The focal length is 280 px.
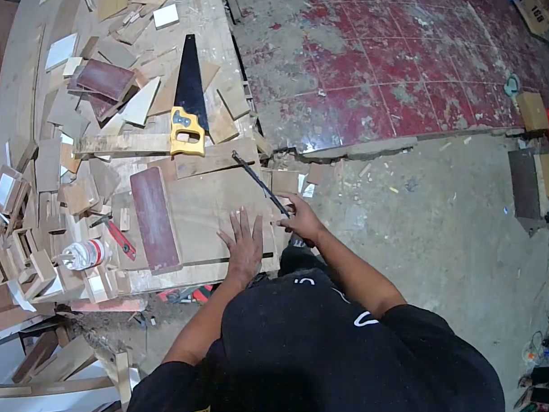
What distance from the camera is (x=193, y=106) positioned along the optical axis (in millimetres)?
715

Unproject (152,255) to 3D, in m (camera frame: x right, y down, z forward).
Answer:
(-0.326, 0.129, 0.687)

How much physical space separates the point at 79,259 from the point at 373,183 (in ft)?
4.53

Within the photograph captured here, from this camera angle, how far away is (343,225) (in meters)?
1.44

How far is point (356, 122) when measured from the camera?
4.331 ft

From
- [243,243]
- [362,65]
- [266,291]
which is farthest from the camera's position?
[362,65]

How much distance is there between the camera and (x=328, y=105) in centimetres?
131.6

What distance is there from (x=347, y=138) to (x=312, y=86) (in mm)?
319

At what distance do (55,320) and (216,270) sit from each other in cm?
161.3

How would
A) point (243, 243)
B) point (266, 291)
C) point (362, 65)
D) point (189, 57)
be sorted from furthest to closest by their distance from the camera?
point (362, 65) > point (189, 57) > point (243, 243) > point (266, 291)

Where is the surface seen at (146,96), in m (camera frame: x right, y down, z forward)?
(-0.369, -0.338, 0.717)

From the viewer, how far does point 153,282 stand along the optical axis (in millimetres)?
734

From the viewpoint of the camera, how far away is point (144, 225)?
0.69 m

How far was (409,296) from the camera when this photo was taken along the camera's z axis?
142.9 cm

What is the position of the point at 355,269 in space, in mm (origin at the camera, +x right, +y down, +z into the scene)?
(160, 120, 515)

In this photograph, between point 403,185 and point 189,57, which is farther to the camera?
point 403,185

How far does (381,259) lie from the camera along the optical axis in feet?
4.72

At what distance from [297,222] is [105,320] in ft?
5.19

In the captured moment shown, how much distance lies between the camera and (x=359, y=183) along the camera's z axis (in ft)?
4.71

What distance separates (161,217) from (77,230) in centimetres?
32.3

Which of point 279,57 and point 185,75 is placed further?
point 279,57

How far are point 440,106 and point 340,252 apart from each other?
4.207 feet
